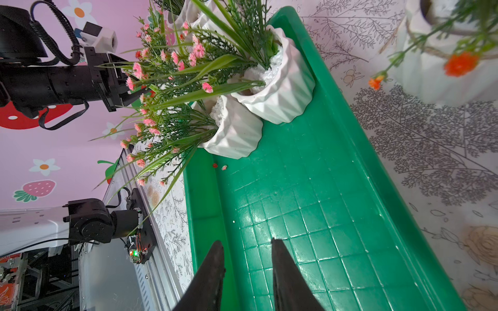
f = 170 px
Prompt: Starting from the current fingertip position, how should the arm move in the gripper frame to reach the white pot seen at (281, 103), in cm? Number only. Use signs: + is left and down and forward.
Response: (-3.9, -4.5, 14.4)

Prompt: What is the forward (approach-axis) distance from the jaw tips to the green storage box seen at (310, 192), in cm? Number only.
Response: 11.3

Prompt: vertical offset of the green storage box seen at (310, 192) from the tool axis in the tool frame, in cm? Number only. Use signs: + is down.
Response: 5.2

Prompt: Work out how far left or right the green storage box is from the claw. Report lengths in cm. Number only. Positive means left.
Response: -7.9

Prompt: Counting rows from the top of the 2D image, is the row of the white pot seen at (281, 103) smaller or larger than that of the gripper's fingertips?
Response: smaller

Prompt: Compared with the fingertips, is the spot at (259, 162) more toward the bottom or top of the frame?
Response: top

